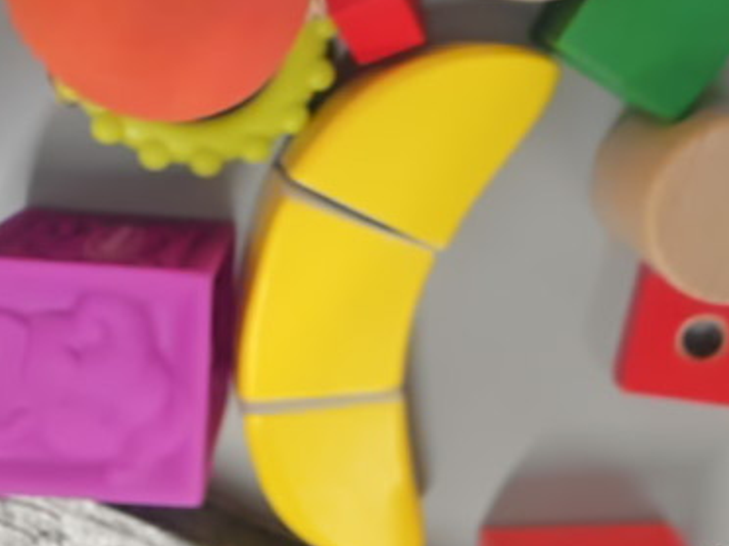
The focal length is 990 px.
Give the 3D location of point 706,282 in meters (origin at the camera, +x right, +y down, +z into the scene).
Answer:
(0.075, 0.002, 0.220)

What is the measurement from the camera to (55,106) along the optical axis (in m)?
0.24

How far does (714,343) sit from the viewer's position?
0.26 meters

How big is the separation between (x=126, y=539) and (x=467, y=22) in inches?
6.03

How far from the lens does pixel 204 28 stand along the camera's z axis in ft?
0.57

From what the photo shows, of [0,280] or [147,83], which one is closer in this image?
[147,83]

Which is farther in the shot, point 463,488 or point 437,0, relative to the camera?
point 463,488

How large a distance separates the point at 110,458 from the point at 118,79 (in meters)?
0.08

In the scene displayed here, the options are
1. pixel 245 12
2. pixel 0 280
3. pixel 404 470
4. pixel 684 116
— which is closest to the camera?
pixel 245 12

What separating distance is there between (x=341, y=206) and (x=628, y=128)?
0.07 meters

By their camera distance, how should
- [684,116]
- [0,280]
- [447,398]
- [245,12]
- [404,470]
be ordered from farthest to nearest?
[447,398], [404,470], [684,116], [0,280], [245,12]

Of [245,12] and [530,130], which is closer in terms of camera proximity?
[245,12]

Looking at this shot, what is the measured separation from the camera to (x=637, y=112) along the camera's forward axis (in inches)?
9.57

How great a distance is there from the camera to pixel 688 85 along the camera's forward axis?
220 mm

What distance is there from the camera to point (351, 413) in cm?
23.7

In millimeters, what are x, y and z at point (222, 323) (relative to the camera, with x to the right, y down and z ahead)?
(-32, 12, 224)

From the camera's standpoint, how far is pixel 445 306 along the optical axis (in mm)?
263

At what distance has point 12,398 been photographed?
0.692ft

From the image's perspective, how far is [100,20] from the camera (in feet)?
0.56

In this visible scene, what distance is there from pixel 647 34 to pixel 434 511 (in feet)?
0.46

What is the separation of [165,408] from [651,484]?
145 mm

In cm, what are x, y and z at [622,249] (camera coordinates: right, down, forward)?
(6.8, -0.6, 26.2)

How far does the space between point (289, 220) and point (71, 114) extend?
6.7 centimetres
